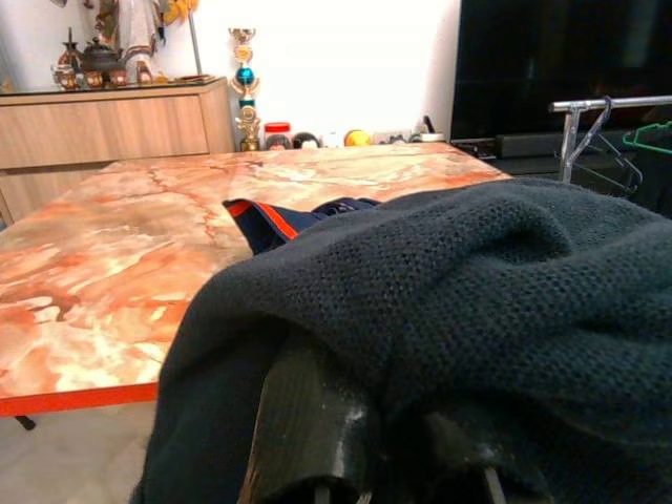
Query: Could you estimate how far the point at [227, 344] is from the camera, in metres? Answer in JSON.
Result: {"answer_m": 0.095}
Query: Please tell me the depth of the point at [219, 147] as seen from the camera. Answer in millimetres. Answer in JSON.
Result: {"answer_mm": 1191}
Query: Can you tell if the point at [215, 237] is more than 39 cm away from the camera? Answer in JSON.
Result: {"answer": true}
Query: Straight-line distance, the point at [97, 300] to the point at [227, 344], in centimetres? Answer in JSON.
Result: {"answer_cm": 39.3}
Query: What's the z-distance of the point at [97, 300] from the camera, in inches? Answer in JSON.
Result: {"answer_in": 16.5}
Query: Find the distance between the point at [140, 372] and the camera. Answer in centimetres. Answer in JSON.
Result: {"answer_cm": 31.8}
